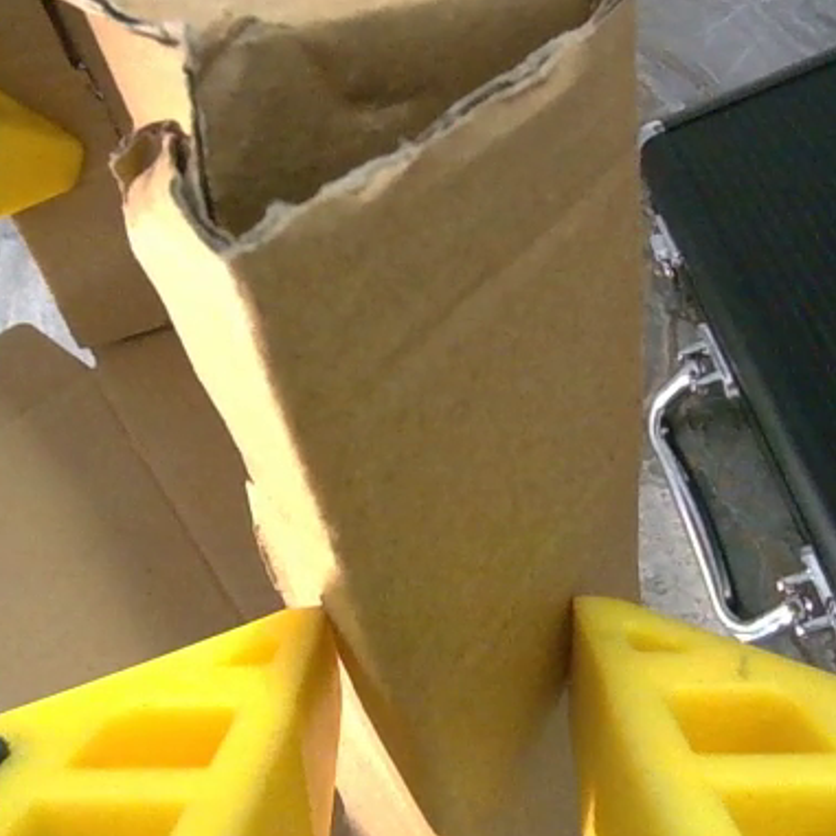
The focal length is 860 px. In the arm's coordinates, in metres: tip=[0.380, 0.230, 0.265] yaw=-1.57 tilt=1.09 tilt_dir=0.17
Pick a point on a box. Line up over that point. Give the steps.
Box: pixel (369, 128)
Going straight down, the gripper lands at: (453, 645)
Gap right in the image ≈ 0.011 m, after correcting for the viewing angle (in raw pixels, the point is left of the landing spot)
Gap up in the image ≈ 0.026 m
Image right, in the arm's axes = (cos(yaw), sin(yaw)) = (cos(-1.57), sin(-1.57)) = (0.001, -1.000)
Image up, in the arm's axes = (-sin(yaw), cos(yaw)) = (1.000, 0.001)
Move = gap right * image right + gap up * image up = 0.011 * (0.001, -1.000) + 0.026 * (1.000, 0.001) = (0.026, -0.011) m
Target = tip + move = (0.380, 0.230) + (0.026, -0.011) = (0.406, 0.219) m
Length of the move = sqrt(0.026^2 + (-0.011)^2) = 0.028 m
Lined up before moving (within 0.02 m)? 0.028 >= 0.02, so no
